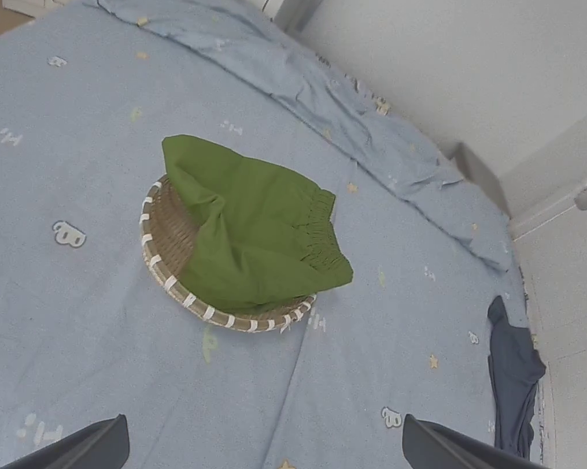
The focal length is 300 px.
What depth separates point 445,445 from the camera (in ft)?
0.219

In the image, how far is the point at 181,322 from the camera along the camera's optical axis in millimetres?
372

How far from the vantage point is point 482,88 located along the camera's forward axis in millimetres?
1501

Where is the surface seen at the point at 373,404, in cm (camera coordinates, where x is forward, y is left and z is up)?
(46.3, -14.5, -29.1)

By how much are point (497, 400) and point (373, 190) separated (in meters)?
0.685

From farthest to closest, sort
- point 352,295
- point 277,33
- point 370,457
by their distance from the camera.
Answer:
1. point 277,33
2. point 352,295
3. point 370,457

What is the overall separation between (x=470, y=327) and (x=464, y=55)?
1457 mm

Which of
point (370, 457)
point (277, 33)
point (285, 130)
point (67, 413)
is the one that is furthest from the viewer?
point (277, 33)

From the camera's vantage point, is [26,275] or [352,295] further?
[352,295]

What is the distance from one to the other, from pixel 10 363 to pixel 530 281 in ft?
5.716

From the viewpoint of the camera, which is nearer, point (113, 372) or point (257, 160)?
point (113, 372)

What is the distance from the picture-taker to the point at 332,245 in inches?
18.13

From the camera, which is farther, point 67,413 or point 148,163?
point 148,163

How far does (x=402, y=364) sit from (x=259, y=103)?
696 millimetres

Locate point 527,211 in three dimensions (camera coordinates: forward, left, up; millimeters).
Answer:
(1409, -1260, 158)

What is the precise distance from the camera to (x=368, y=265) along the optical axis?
63.7 centimetres

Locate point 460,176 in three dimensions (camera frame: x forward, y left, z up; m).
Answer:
(1.109, -0.656, 0.240)

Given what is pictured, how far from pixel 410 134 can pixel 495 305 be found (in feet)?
2.137

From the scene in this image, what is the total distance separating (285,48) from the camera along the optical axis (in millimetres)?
862

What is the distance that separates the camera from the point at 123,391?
28.8 cm

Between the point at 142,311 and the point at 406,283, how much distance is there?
22.47 inches

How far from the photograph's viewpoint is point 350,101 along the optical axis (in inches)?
36.98

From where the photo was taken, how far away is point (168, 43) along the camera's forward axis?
70.5cm
